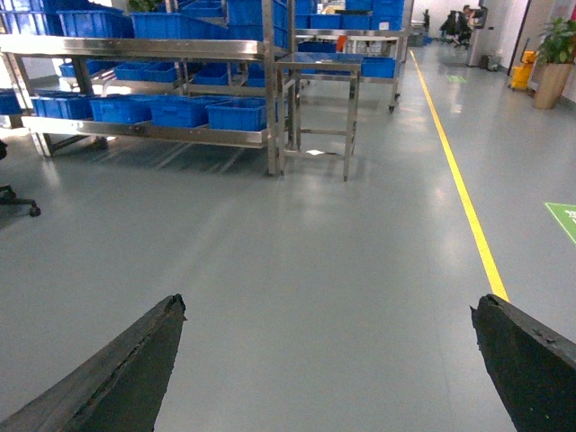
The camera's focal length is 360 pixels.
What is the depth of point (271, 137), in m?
2.466
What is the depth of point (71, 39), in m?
2.310
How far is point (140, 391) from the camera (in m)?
0.078
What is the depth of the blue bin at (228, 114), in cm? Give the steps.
Actual span ≈ 37.9 cm
Endpoints: (208, 114), (265, 114)
Span in the image = 265 - 208 = 57 px
Distance = focal length * actual span / span in the image = 360 * 37.9 / 57 = 239.4 cm
